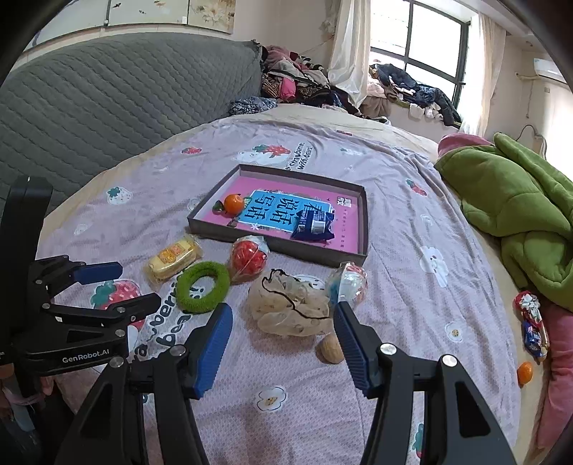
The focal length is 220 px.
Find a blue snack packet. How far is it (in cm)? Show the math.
Location: (313, 225)
Edges: (296, 225), (331, 225)
Size in pixels = 331 − 296 = 35 px
Real size ≈ 5.8 cm
Depth = focal length × real size / size in pixels = 220 × 5.8 / 35 = 36.5 cm
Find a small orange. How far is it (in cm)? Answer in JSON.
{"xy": [233, 204], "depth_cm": 39.1}
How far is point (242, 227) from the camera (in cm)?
38.2
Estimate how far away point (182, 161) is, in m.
0.56
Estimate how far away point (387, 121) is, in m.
1.86
